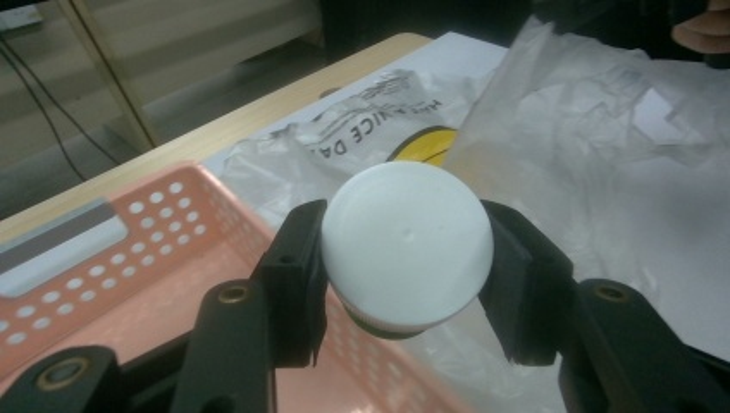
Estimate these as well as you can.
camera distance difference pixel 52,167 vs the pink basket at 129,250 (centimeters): 126
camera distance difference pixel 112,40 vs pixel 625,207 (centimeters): 89
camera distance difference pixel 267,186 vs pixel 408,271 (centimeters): 24
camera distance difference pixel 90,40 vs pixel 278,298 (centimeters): 111
